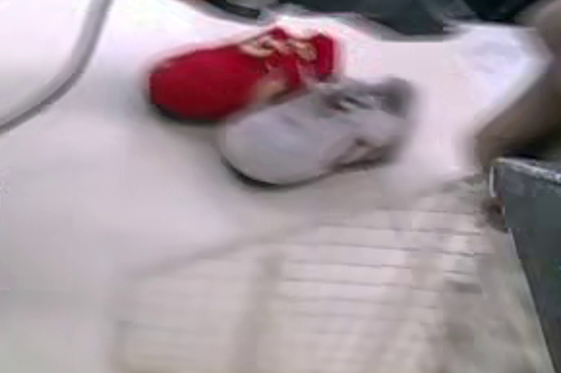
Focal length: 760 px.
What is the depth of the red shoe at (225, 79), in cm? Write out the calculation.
Physical size ≈ 16.4 cm
Opposite edges: (152, 100), (336, 49)
Size in pixels = √((336 − 152)² + (100 − 49)²) = 191 px
Distance = focal length × physical size / size in pixels = 760 × 16.4 / 191 = 65.3 cm
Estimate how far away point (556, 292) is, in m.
0.09
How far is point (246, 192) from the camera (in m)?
0.57
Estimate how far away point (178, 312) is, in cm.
47.6
